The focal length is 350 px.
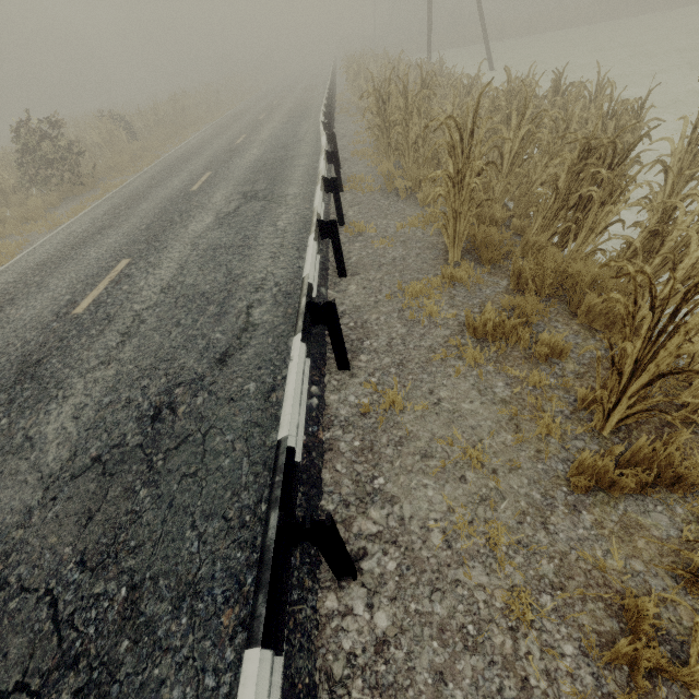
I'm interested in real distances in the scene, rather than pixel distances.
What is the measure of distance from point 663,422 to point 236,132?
1886 centimetres

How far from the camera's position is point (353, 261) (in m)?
5.73

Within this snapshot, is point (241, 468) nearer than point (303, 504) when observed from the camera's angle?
No

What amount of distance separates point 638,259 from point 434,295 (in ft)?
8.02

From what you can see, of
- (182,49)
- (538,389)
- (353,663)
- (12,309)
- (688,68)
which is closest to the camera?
(353,663)

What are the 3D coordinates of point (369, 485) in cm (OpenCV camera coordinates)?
(16, 111, 285)

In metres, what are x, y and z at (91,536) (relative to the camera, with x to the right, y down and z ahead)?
(-1.98, 1.44, 2.68)

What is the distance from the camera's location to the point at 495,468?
2.82 metres

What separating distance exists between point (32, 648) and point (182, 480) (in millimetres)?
1228

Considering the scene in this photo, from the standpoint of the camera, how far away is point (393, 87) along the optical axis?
8.00 metres

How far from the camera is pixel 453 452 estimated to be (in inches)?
117

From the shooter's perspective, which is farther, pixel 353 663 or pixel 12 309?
pixel 12 309

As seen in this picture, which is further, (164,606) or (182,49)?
(182,49)

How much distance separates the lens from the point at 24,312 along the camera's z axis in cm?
570

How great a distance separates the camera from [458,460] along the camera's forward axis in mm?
2918

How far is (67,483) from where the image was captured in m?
3.06

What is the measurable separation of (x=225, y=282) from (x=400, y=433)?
375 cm

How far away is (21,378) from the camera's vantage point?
4.30 m

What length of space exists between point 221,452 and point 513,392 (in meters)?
2.74

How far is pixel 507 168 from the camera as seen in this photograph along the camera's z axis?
19.4ft

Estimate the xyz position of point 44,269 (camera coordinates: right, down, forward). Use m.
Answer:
(-6.23, -1.64, 7.13)

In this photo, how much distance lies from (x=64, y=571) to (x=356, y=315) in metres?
3.65

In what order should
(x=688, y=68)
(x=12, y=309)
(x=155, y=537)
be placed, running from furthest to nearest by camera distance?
(x=688, y=68) → (x=12, y=309) → (x=155, y=537)
